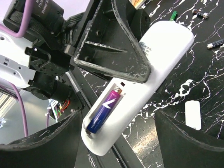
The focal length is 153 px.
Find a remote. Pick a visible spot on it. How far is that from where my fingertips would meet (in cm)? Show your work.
Where the fingertips would meet: at (119, 114), depth: about 14.9 cm
Remote: at (154, 69), depth: about 12.6 cm
Ahead = object depth - fingertip depth = 12.6 - 14.9 = -2.3 cm
Right of the fingertips: about 3.0 cm
Down from the fingertips: about -4.0 cm
Straight-line distance = sqrt(ahead^2 + right^2 + down^2) = sqrt((-2.3)^2 + 3.0^2 + (-4.0)^2) = 5.5 cm
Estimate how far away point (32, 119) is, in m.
0.595
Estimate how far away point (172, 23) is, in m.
0.130
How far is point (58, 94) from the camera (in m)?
0.475
